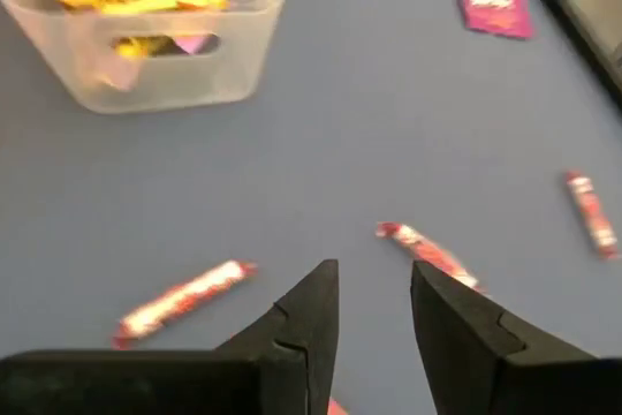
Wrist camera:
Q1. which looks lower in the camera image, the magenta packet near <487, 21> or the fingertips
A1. the fingertips

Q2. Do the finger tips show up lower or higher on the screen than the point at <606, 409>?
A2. higher

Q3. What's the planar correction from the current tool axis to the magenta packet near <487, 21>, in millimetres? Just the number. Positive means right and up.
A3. 149, 106

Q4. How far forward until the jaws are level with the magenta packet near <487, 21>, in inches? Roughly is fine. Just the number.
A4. 14

